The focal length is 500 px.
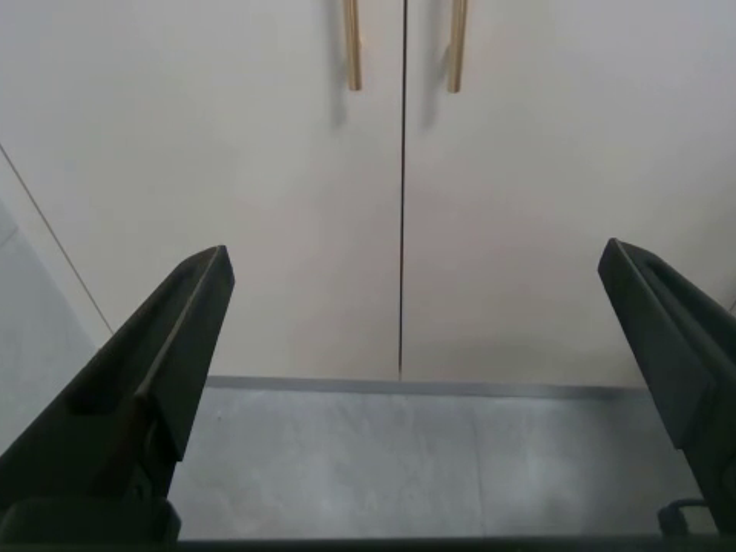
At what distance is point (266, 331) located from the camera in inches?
25.47

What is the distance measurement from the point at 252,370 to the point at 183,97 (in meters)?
0.394

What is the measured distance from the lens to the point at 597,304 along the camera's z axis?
23.32 inches

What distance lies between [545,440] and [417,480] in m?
0.208

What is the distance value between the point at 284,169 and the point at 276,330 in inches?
9.44

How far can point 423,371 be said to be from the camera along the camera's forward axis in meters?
0.693

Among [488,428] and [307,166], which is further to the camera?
[488,428]

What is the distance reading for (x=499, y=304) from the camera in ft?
1.958

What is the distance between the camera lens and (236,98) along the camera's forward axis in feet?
1.424

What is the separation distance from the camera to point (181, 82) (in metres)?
0.426

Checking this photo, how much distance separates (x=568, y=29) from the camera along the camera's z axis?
382 millimetres

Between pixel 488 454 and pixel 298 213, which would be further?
pixel 488 454

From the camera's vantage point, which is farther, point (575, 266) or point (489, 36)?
point (575, 266)

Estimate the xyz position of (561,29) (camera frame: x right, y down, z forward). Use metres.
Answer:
(0.149, -0.190, 0.382)

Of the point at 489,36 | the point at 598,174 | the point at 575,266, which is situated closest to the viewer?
the point at 489,36

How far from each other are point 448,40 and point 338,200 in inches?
7.10

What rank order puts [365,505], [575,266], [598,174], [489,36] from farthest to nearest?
[365,505]
[575,266]
[598,174]
[489,36]

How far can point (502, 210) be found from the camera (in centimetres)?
50.3

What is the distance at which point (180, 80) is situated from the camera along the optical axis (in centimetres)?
42.5

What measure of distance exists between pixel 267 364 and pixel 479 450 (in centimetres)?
34.2

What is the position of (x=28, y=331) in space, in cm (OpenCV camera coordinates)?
(-39.4, 6.5, 58.3)

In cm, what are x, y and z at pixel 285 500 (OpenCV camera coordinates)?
(-11.7, 31.8, 70.5)

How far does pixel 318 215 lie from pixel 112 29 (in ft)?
0.761
